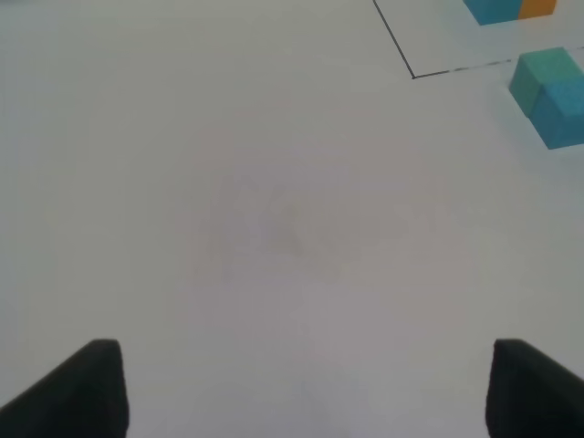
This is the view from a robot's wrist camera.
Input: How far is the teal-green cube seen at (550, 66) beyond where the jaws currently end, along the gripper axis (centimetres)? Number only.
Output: 38.9
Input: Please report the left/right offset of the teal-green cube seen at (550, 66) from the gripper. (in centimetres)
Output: right by 21.6
